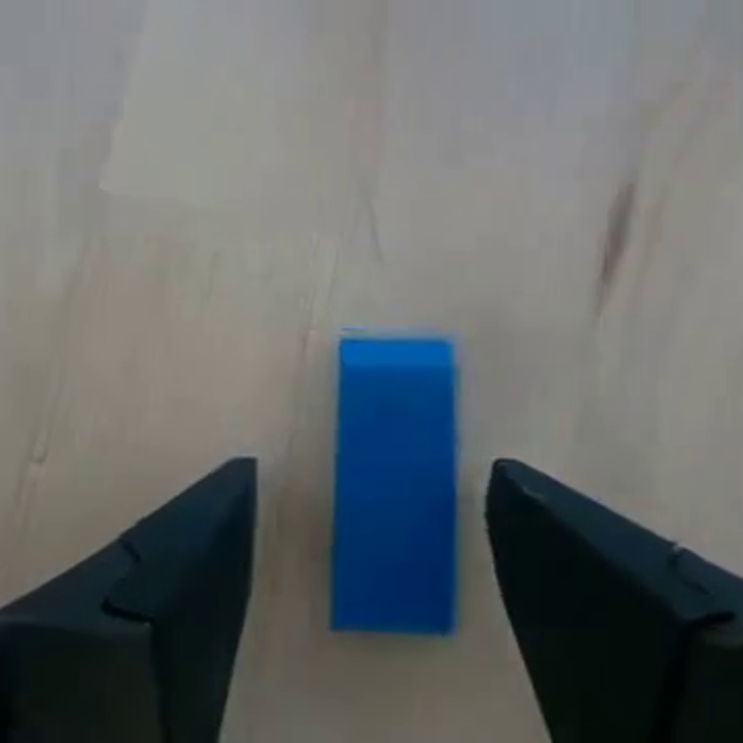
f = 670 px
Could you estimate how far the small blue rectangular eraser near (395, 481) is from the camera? 108 millimeters from the camera.
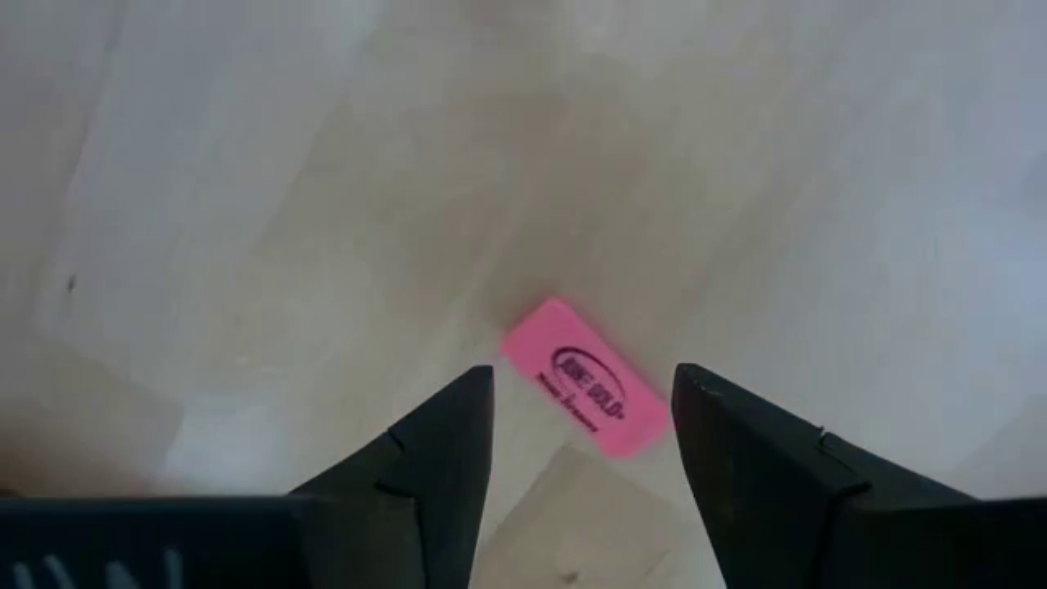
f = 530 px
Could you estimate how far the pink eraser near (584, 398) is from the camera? 134 millimeters from the camera.
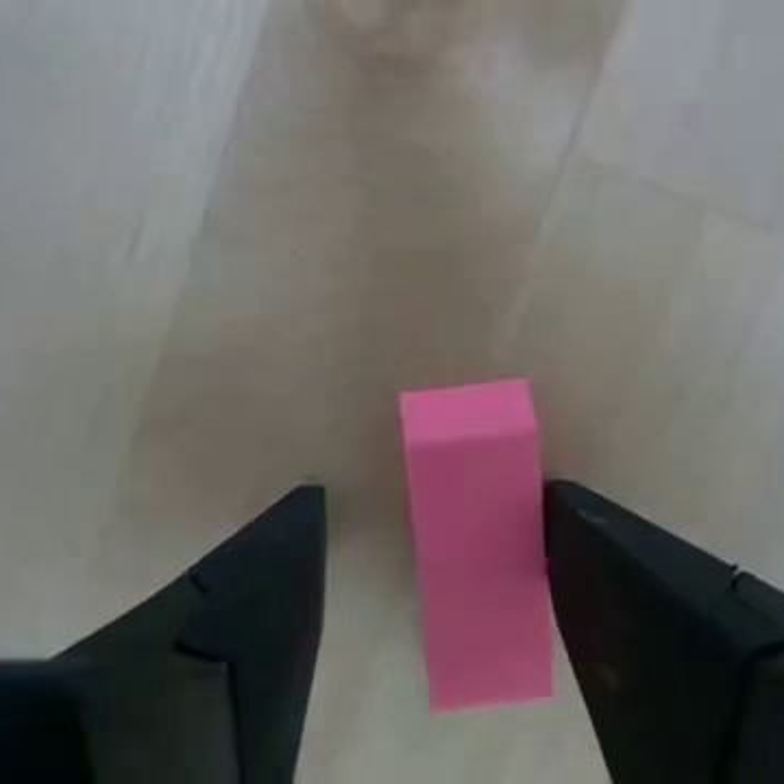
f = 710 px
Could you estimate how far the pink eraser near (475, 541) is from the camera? 98 millimeters from the camera.
